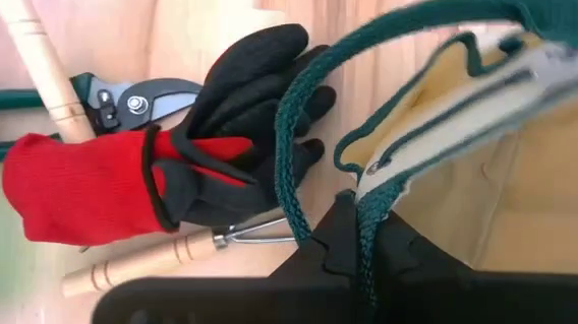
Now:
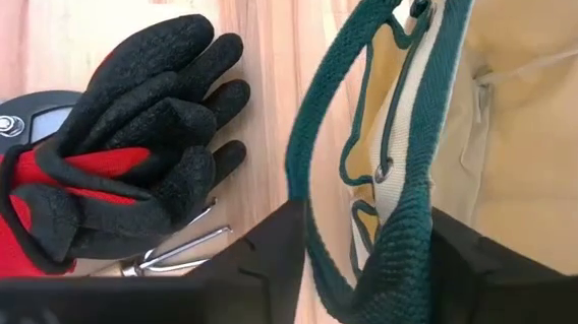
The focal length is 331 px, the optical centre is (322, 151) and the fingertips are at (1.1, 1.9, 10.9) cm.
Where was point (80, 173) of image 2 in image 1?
[203, 155]
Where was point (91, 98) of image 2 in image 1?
[208, 91]
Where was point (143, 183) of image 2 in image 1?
[247, 168]
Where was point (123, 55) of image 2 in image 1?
[234, 56]
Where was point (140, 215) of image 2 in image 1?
[245, 195]
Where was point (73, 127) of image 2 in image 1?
[196, 115]
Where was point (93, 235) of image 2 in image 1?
[200, 204]
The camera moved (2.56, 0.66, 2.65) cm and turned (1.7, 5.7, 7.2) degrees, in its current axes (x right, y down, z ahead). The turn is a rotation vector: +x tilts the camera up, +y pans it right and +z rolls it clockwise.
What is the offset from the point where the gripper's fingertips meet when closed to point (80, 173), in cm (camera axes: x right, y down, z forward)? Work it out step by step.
In image 1: (203, 155)
Lens distortion: small
Corrected for the turn = (203, 155) rotated by (-1.7, -5.7, -7.2) degrees = (166, 183)
Shift in x = 166 - 80 = 86 px
Pixels from centre = 166 - 322 = -156 px
Depth = (focal length * move right - pixels from centre * move ahead) / shift = (331 * 2.56 - (-156) * 2.65) / 86 = (847.36 - (-413.4)) / 86 = 1260.76 / 86 = 14.7 cm
Right of the camera: about -10.9 cm
Down from the camera: about 1.0 cm
Offset = (right, down, depth) - fingertips = (-10.9, 1.0, 14.7) - (1.1, 1.9, 10.9) = (-12.0, -0.9, 3.8) cm
Between the fingers? no
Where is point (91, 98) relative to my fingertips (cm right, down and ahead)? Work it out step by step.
In image 1: (208, 91)
Lens distortion: small
Corrected for the turn = (208, 91) rotated by (-1.7, -5.7, -7.2) degrees = (164, 116)
Shift in x = 164 - 91 = 73 px
Pixels from centre = 164 - 322 = -158 px
Depth = (focal length * move right - pixels from centre * move ahead) / shift = (331 * 2.56 - (-158) * 2.65) / 73 = (847.36 - (-418.7)) / 73 = 1266.06 / 73 = 17.3 cm
Right of the camera: about -12.2 cm
Down from the camera: about -2.9 cm
Offset = (right, down, depth) - fingertips = (-12.2, -2.9, 17.3) - (1.1, 1.9, 10.9) = (-13.3, -4.8, 6.4) cm
Between the fingers? no
